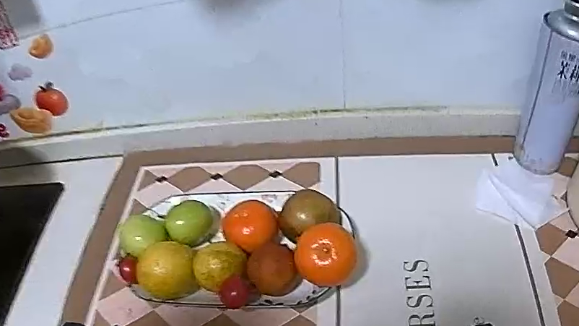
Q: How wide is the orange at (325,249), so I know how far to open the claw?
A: About 59 mm
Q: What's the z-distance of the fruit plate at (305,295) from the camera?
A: About 457 mm
